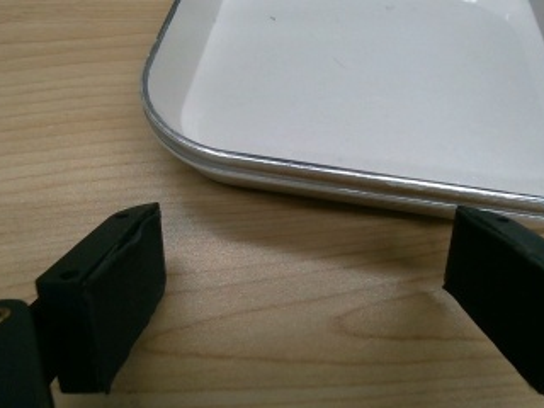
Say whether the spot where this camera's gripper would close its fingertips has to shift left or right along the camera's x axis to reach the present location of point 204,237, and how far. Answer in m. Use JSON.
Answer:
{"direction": "left", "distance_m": 0.029}

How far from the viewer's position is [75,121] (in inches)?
5.04

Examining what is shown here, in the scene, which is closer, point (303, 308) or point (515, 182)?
point (303, 308)

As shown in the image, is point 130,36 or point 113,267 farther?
point 130,36

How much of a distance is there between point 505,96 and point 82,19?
0.175 metres

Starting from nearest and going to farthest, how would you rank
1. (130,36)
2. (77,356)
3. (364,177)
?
(77,356)
(364,177)
(130,36)

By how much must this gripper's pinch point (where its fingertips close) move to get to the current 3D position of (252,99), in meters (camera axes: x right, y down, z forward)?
(-0.016, -0.045, 0.018)

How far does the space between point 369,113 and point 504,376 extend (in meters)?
0.089

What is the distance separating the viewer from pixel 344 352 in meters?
0.095

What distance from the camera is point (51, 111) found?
0.425 feet

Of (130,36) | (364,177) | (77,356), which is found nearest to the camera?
(77,356)

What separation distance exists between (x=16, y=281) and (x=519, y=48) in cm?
20.3

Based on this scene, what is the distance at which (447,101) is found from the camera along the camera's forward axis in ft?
0.451

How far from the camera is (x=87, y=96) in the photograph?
134 millimetres

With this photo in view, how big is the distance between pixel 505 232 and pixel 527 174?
6.3cm

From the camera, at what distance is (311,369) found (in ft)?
0.304

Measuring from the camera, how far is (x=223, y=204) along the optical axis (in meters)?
0.115

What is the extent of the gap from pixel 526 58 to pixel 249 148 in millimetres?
124

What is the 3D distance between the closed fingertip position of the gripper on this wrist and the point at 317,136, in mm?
33

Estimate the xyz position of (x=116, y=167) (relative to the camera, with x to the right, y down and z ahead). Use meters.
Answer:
(-0.051, -0.012, 0.119)

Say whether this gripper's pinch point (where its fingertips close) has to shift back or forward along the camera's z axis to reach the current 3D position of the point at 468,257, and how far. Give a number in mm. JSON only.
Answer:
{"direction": "back", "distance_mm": 32}

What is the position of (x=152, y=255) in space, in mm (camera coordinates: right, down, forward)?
(-27, 12, 82)

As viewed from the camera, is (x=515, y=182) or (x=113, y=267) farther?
(x=515, y=182)

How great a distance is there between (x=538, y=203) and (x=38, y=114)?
0.153 m

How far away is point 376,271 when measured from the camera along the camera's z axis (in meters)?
0.107

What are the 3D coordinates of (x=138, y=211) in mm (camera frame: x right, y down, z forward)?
(-30, 2, 83)

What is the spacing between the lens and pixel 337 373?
9.3cm
